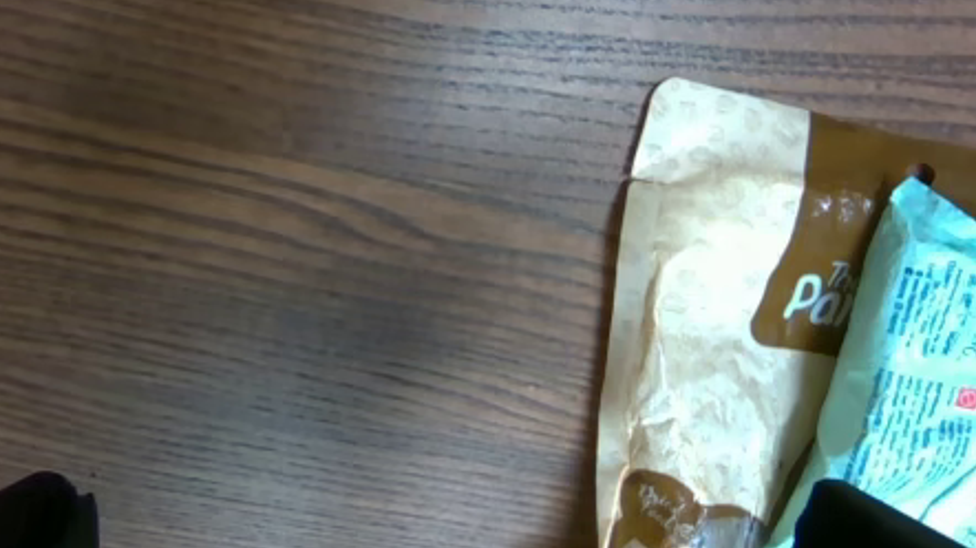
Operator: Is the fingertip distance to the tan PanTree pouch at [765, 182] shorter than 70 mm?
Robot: no
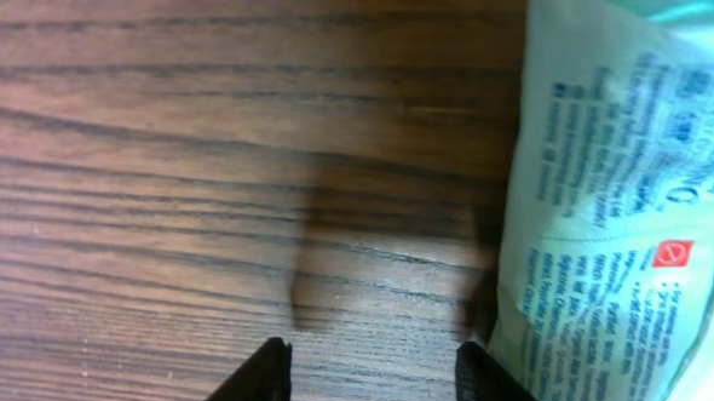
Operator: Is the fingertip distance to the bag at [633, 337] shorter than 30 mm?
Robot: no
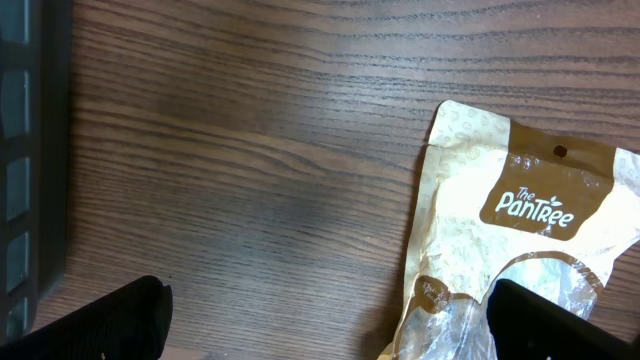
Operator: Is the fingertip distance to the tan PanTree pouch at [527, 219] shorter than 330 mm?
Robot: yes
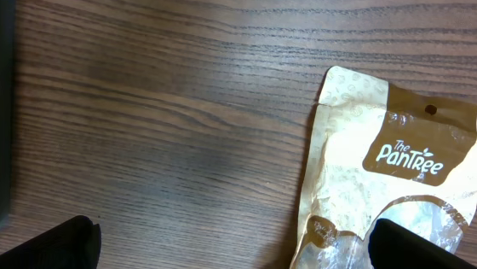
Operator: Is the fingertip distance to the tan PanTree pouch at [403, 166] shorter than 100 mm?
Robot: no
